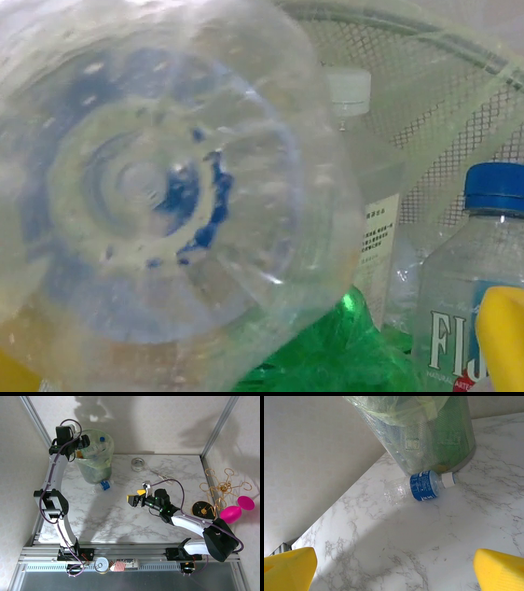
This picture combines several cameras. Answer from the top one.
**Question:** Need to know: does aligning with the blue-capped bottle at pixel 484,273 require a leftward move of the jaws?
Options: Yes | No
**Answer:** No

**Question:** Along the gripper's pointing direction, how far is the fingertip plane from the blue-capped bottle at pixel 484,273?
Options: 136mm | 76mm
**Answer:** 76mm

